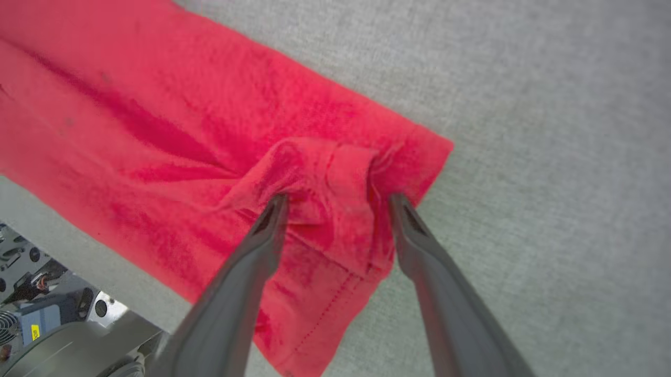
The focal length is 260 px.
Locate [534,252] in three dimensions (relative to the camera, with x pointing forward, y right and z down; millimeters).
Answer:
(112, 89, 30)

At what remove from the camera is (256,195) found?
118mm

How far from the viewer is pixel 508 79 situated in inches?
4.32

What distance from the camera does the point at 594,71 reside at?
106 millimetres

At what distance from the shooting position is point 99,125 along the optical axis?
0.135 m

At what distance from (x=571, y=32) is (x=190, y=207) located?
198mm

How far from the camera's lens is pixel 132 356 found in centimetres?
31.0

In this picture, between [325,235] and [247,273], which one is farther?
[325,235]

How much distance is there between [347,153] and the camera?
4.30 inches

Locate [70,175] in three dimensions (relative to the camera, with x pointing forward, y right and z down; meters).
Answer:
(0.147, -0.157, -0.005)

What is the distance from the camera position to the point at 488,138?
112 mm

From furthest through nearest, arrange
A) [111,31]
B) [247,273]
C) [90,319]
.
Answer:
1. [90,319]
2. [111,31]
3. [247,273]

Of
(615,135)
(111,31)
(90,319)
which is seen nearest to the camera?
(615,135)

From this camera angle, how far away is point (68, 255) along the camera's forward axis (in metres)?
0.162

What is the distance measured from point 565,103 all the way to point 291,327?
16.3cm

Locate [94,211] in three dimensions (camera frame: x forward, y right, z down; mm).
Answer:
(145, -140, 16)

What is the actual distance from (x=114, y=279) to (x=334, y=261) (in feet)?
0.476

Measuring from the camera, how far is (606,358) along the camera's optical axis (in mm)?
110

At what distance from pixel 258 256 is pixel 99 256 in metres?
0.151

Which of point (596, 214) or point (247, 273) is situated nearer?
point (247, 273)

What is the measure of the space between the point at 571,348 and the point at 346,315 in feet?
0.346

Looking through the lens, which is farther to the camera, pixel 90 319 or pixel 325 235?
pixel 90 319

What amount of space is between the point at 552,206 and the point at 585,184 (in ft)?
0.054
